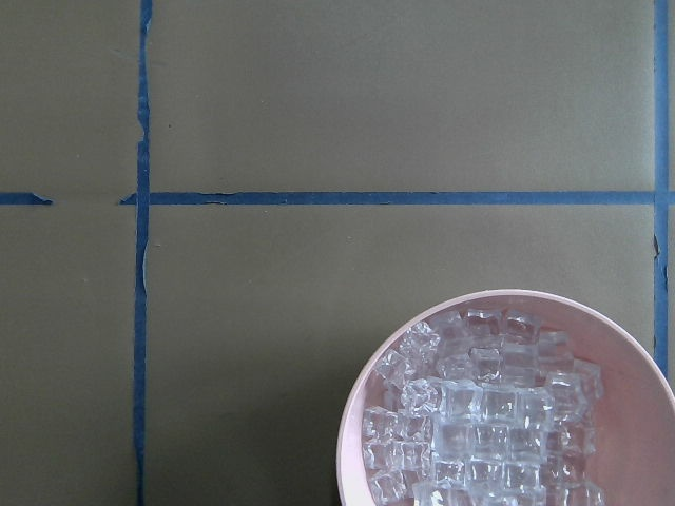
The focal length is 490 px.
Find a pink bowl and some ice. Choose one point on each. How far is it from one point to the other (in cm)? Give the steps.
Pink bowl: at (631, 466), depth ≈ 31.3 cm
Ice: at (490, 438), depth ≈ 32.3 cm
Gap across the image ≈ 8.9 cm
Depth gap = 32.3 - 31.3 = 1.0 cm
Straight-line distance = √(gap across the image² + depth gap²) = √(8.9² + 1.0²) = 9.0 cm
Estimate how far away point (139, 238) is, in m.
0.389
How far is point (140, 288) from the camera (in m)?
0.389
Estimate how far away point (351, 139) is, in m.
0.383
